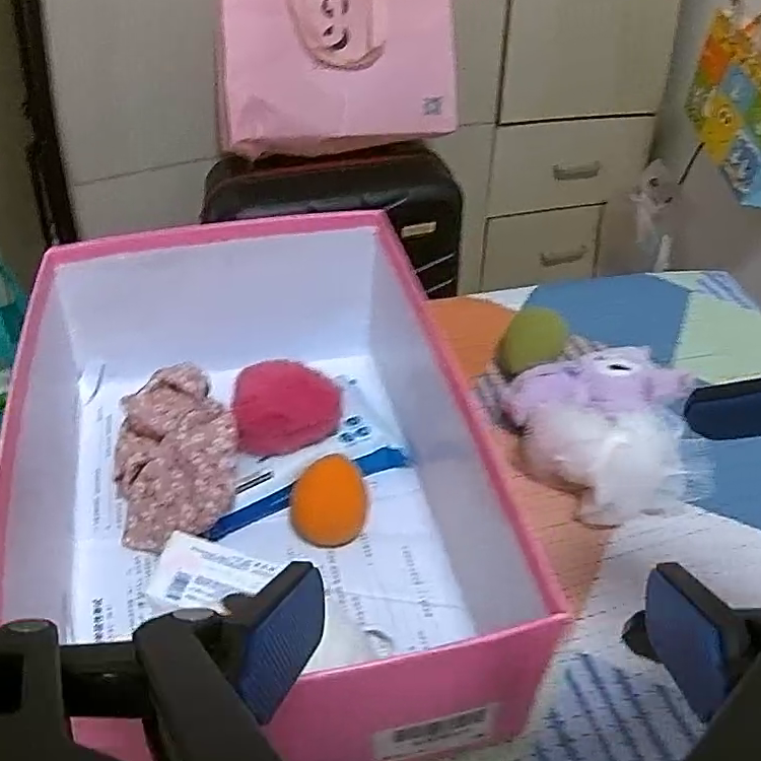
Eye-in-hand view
- Does the orange egg-shaped toy at pixel (330, 494) measure less than 49 millimetres from side to side?
[1] Yes [2] No
- 1
- Farther one, the green ball at pixel (539, 334) or the orange egg-shaped toy at pixel (330, 494)?
[1] the green ball [2] the orange egg-shaped toy
- 1
- Need the closer of the pink box at pixel (319, 288) and the red pompom at pixel (285, 408) to the camera.
[1] the red pompom [2] the pink box
- 1
